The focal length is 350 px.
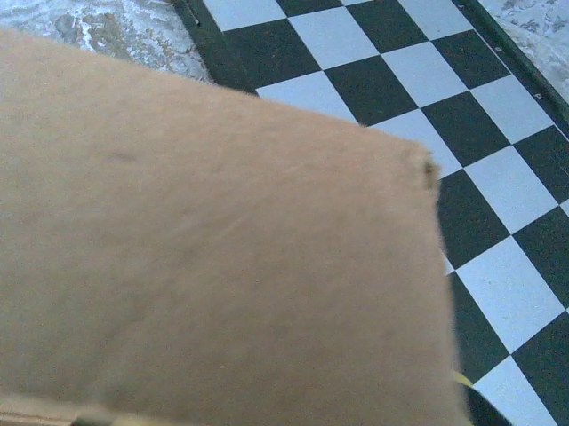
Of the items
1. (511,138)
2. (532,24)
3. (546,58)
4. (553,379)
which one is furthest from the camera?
(532,24)

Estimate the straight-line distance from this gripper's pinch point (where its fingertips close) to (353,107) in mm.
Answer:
127

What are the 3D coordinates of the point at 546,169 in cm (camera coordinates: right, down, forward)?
(14.3, -2.4, 18.8)

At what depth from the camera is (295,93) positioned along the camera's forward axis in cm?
17.3

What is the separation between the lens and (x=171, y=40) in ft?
0.727

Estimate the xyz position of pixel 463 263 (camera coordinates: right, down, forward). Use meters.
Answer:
(0.080, 0.022, 0.155)

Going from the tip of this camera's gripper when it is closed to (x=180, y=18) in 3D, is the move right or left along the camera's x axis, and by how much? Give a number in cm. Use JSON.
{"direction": "left", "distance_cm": 7.2}

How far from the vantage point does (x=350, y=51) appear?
7.58 inches

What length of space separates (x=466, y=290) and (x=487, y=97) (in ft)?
0.395

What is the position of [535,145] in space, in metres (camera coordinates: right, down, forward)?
(0.141, -0.039, 0.194)

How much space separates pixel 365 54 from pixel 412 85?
1.23 inches

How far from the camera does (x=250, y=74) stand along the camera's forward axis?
17.2 centimetres

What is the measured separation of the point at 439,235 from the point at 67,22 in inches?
9.68

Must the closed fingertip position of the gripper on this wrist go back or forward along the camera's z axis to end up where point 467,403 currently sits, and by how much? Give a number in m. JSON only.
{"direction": "back", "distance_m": 0.037}

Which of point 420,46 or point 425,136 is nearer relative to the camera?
point 425,136

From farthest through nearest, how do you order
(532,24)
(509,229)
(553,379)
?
(532,24) → (509,229) → (553,379)

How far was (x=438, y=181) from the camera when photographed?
170mm

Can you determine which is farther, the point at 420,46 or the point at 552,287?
the point at 420,46

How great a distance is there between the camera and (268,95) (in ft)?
0.555

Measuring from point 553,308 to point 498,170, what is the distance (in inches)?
2.79

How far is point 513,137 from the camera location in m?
0.193

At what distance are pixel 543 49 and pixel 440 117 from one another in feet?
0.672

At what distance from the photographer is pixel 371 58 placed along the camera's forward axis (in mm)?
194

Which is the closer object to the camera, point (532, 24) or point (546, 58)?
point (546, 58)

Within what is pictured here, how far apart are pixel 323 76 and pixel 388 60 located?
1.72 inches

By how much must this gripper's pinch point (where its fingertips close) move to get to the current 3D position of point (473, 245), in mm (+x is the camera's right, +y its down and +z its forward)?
(86, -21, 67)

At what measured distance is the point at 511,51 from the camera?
8.65 inches
